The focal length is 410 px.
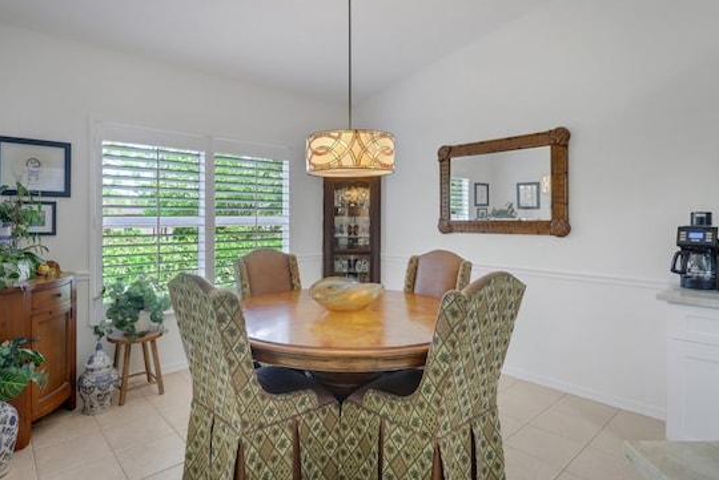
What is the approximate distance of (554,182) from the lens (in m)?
3.30

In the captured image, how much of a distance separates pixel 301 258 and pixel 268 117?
4.96ft

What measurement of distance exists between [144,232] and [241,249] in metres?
0.91

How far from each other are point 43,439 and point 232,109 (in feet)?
9.56

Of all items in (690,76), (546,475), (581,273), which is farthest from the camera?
(581,273)

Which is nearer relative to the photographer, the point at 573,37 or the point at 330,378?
the point at 330,378

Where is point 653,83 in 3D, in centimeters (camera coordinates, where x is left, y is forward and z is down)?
(-197, 289, -106)

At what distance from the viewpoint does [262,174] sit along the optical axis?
161 inches

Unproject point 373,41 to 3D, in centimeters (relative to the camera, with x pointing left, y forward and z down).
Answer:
(-11, 353, -170)

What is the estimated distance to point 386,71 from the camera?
4.10 meters

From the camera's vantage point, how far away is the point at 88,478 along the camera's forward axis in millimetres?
2071

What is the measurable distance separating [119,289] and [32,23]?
1894 mm

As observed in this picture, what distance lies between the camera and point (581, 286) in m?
3.27

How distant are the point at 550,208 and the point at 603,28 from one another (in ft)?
4.37

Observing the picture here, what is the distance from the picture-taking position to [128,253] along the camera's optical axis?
10.5 ft

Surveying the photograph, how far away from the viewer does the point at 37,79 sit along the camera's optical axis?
2.76 metres

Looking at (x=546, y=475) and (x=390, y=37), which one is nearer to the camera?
(x=546, y=475)

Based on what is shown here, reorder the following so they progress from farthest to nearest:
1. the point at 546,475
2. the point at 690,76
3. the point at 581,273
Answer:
the point at 581,273, the point at 690,76, the point at 546,475

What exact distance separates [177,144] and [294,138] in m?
1.29

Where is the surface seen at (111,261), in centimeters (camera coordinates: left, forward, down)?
(193, 312, 16)

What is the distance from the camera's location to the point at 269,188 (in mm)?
4148

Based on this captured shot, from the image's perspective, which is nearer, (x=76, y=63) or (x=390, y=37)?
(x=76, y=63)

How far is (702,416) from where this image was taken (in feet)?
7.72
